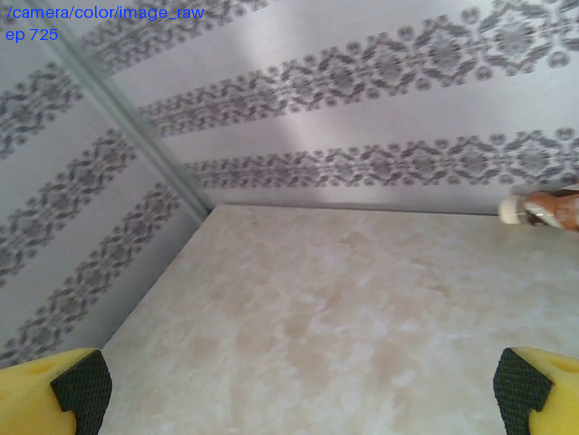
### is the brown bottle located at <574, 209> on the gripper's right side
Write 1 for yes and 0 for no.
1

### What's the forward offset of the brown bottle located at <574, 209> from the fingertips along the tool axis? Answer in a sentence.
Projected onto the approach axis, the distance from the fingertips to the brown bottle located at <574, 209> comes to 271 millimeters.

